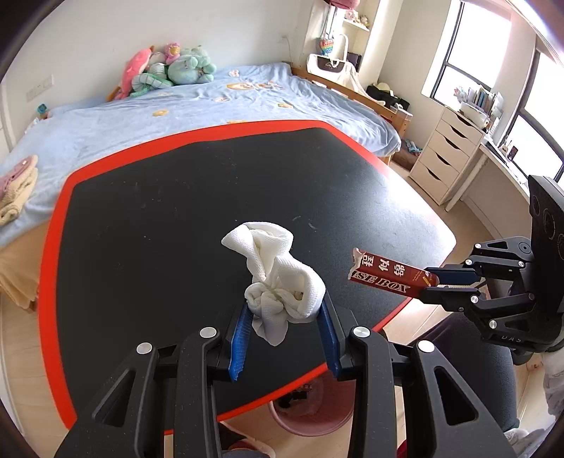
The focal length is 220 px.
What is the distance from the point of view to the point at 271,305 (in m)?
0.100

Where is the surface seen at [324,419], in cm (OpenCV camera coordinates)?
(9.9, 44.4, 39.1)

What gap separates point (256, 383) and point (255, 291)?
0.128m

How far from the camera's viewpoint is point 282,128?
494 mm

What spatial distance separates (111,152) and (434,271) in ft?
2.440

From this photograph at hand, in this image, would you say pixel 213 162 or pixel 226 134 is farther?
pixel 226 134

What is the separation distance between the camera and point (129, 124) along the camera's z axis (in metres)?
0.567

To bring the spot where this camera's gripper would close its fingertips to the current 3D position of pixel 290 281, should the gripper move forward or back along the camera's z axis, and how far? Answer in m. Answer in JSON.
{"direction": "back", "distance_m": 0.029}

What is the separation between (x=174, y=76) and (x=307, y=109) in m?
0.801

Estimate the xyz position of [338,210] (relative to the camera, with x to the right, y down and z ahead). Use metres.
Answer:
(0.085, -0.044, 0.333)

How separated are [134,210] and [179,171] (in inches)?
4.24

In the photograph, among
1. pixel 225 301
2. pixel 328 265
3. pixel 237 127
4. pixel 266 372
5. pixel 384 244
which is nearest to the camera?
pixel 266 372

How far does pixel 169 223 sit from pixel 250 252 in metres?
0.212

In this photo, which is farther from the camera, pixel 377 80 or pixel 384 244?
pixel 377 80

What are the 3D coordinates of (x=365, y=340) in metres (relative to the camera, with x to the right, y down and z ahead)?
(0.030, 0.038, 0.070)

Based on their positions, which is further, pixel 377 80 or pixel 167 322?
pixel 377 80

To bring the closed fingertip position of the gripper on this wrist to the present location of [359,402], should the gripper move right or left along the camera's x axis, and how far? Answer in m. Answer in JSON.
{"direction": "right", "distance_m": 0.022}

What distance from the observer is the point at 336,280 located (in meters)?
0.254

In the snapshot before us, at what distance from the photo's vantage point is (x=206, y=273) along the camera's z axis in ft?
0.760

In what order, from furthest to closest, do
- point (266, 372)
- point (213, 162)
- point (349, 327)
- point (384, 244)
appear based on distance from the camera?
1. point (213, 162)
2. point (384, 244)
3. point (266, 372)
4. point (349, 327)

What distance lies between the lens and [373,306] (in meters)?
0.239

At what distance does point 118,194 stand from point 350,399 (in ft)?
2.051

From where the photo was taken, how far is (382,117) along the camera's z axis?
0.863 m

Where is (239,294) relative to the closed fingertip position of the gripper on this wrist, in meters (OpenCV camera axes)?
(-0.048, 0.024, 0.094)

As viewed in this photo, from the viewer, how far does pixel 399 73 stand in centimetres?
147.0

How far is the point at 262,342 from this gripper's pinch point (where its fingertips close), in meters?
0.097

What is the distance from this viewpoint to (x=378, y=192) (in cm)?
38.7
